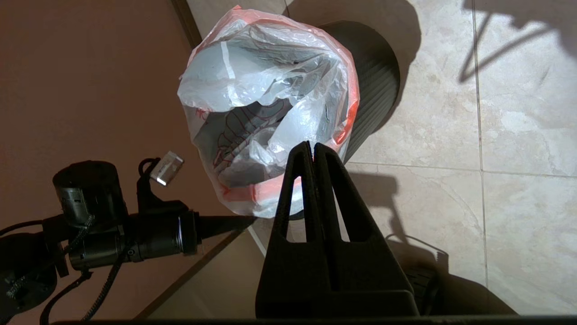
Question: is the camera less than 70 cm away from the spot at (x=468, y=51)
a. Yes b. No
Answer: a. Yes

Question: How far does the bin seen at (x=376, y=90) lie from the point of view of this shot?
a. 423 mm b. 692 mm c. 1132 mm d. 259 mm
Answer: a. 423 mm

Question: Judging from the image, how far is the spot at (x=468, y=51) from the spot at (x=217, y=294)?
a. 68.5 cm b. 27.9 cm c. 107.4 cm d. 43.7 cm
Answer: c. 107.4 cm

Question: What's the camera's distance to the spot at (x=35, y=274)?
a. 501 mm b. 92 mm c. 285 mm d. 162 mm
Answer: c. 285 mm

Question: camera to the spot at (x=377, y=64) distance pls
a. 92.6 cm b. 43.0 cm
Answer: b. 43.0 cm

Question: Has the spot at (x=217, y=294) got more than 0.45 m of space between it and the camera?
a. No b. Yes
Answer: b. Yes

